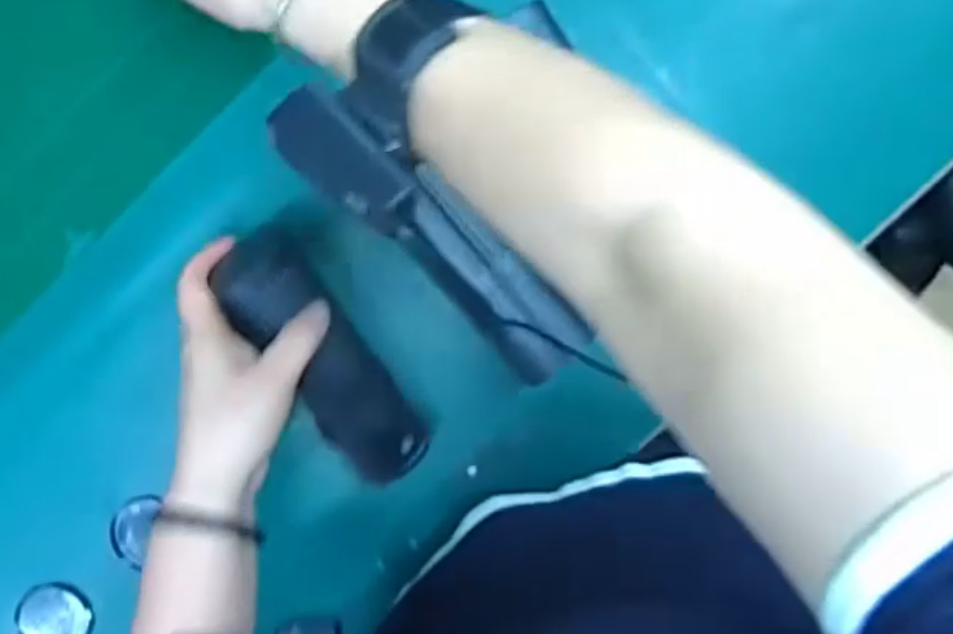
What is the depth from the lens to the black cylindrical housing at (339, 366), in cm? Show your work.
Opposite edges: (233, 244), (403, 474)
Physical span across the line of sight: about 17.0 cm
Apparent span = sqrt((403 - 233)^2 + (474 - 244)^2) = 286 px
Focal length: about 890 px
Distance = focal length * physical span / apparent span = 890 * 17.0 / 286 = 52.9 cm
